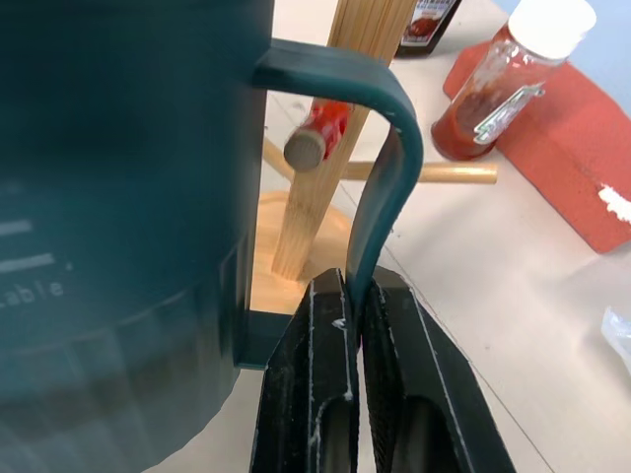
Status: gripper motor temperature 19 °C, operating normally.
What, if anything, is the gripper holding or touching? The gripper is grasping the handle of a teal mug.
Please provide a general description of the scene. A dark gripper is positioned at the handle of a large teal mug in the foreground. Behind it are a wooden stand with pegs and a round base, a clear bottle with a white cap and reddish contents, and a red object, all on a light-coloured surface. Part of a dark bottle with a label is also visible near the top.
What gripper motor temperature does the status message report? 19 °C.
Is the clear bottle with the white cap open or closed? Closed.
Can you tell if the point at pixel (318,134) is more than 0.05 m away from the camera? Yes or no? yes
